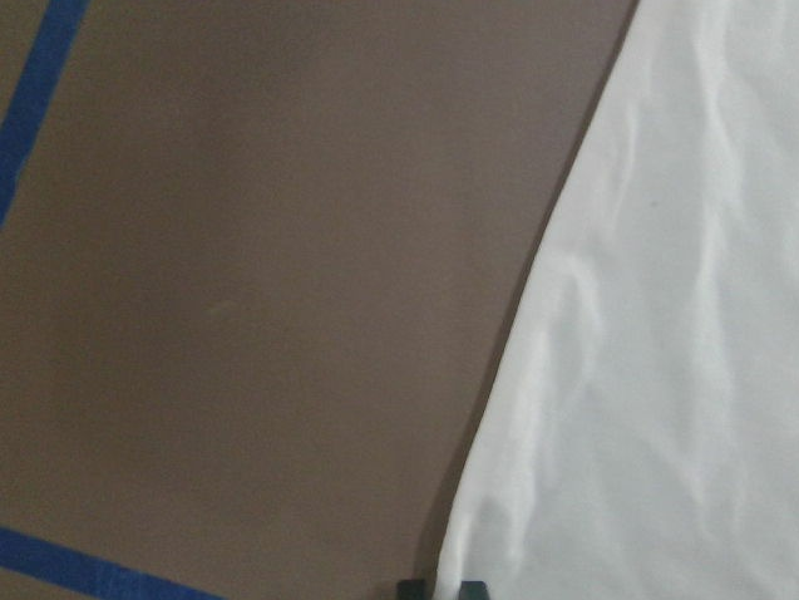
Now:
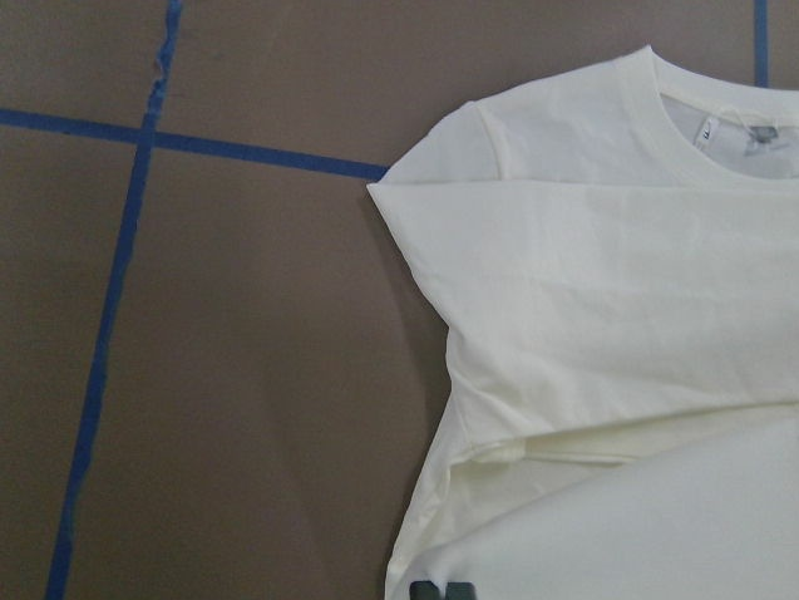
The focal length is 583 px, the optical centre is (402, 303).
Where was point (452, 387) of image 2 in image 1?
out of view
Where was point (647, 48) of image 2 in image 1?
out of view
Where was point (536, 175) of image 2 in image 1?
out of view
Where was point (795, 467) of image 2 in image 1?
out of view
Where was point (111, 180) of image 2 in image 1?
out of view
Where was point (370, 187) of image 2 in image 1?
out of view
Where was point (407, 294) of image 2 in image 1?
out of view
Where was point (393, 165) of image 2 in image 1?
out of view
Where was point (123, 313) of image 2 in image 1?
out of view
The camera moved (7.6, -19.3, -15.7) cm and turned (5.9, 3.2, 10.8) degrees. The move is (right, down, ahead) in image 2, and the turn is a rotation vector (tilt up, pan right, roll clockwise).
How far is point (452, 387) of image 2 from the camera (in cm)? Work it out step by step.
Match in image 1: out of view, so can't triangulate
Estimated depth ≈ 35.0 cm
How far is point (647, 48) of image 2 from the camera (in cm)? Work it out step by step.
Match in image 1: out of view, so can't triangulate
Estimated depth ≈ 39.4 cm
